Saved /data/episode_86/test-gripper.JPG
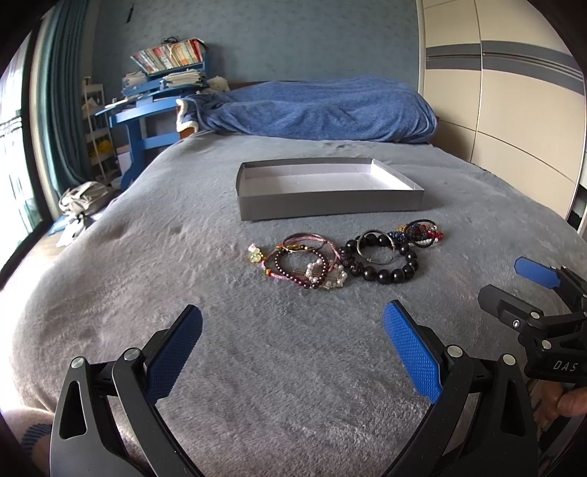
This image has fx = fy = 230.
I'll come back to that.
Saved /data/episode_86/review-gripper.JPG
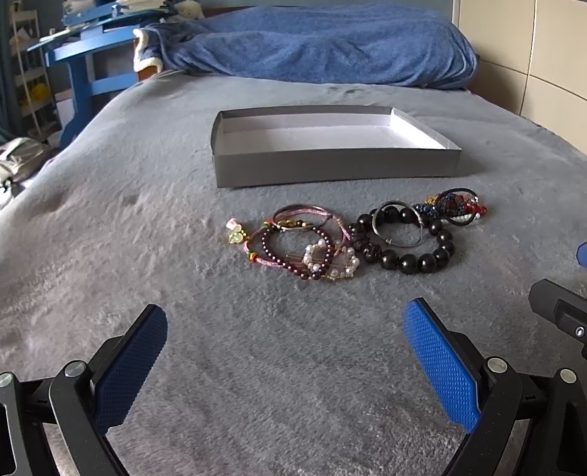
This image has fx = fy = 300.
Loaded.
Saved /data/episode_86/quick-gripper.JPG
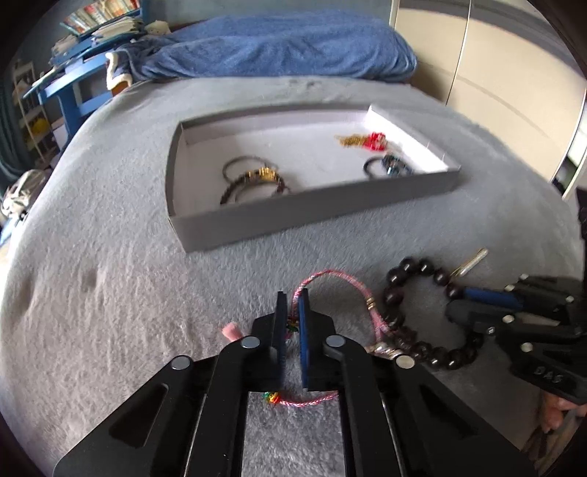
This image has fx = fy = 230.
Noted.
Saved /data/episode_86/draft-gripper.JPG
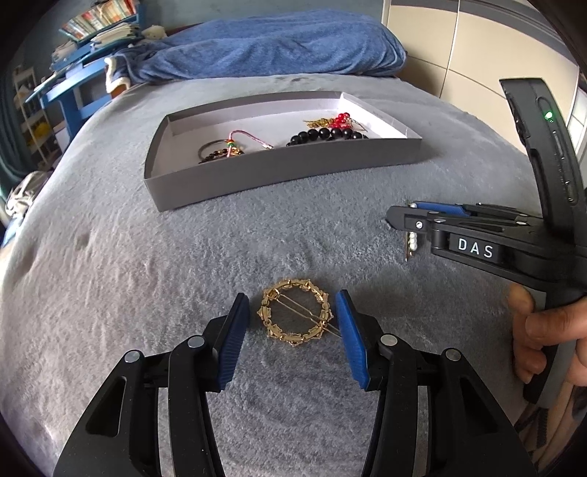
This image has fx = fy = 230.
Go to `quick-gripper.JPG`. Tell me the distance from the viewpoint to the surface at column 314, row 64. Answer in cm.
70.4 cm

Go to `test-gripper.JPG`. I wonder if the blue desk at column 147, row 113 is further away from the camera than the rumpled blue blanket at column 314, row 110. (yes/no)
yes

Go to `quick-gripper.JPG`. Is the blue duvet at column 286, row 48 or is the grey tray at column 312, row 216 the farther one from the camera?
the blue duvet

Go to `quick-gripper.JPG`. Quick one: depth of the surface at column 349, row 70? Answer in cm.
71.9 cm

